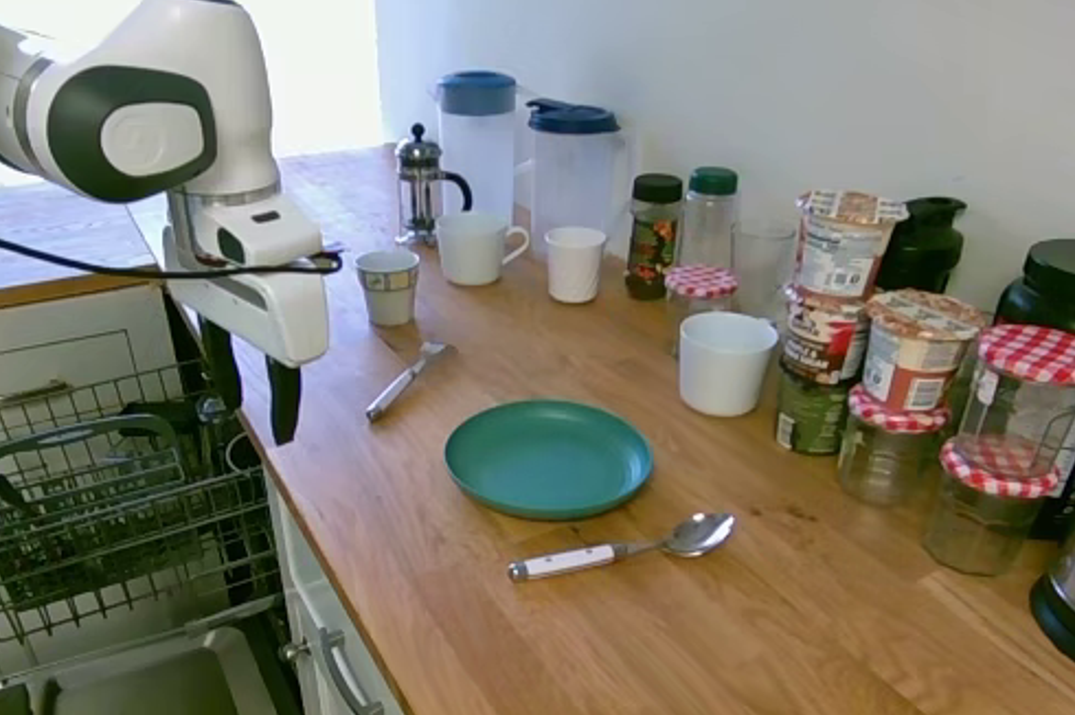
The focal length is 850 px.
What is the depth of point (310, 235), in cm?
64.3
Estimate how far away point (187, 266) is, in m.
0.732
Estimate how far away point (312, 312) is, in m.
0.654
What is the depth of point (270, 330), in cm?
66.1
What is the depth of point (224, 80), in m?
0.592
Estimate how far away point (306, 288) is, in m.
0.646
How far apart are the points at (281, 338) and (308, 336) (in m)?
0.021
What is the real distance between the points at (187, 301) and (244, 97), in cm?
20.9
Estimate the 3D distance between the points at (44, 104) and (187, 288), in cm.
22.4
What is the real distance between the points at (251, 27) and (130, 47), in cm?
8.9
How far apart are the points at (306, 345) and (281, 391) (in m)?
0.071
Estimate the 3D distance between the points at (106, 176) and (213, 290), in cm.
16.5
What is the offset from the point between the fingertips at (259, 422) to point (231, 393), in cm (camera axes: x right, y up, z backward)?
-3.0, 2.7, -1.4
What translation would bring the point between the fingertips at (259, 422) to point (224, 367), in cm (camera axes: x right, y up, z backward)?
-3.1, 5.0, 0.2
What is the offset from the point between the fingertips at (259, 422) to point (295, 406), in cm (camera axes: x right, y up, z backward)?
4.3, 1.1, 4.6
